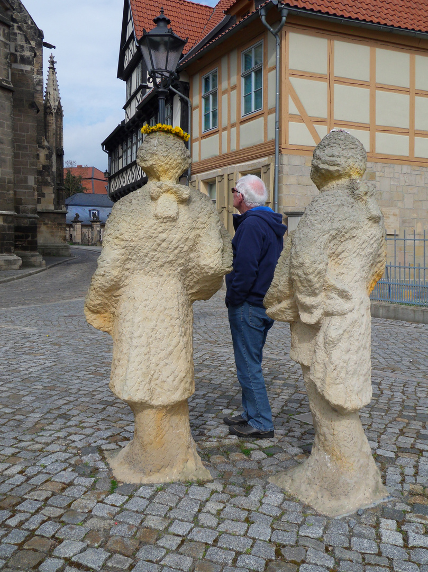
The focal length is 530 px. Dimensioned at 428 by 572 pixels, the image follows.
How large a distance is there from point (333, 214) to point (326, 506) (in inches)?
58.8

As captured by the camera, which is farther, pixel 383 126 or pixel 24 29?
pixel 24 29

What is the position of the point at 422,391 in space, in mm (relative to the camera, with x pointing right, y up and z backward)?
(1940, -982, -4910)

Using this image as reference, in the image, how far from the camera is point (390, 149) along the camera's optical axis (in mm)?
13117

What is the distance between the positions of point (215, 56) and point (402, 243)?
7.19 meters

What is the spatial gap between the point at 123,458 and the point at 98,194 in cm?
6697

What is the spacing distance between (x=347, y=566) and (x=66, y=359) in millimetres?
4455

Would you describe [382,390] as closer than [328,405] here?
No

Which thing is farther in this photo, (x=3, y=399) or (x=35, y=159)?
(x=35, y=159)

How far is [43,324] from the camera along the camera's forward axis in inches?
330

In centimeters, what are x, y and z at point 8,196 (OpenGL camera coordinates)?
(-679, 294, -1742)

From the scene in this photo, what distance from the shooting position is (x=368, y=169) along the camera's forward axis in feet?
42.2

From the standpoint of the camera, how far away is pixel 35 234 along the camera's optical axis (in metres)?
20.2

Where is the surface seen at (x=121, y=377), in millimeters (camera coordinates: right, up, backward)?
(-504, -497, -2871)

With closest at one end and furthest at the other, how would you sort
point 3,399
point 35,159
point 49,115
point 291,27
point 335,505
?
point 335,505 < point 3,399 < point 291,27 < point 35,159 < point 49,115

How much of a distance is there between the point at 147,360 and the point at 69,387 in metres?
2.41

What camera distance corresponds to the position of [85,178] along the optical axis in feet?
243

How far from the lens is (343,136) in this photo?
107 inches

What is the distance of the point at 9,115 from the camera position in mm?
17516

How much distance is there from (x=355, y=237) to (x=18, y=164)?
1965 cm

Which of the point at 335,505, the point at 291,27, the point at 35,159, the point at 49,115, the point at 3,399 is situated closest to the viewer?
the point at 335,505

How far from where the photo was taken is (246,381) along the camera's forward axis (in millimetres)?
3695

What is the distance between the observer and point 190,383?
298 cm
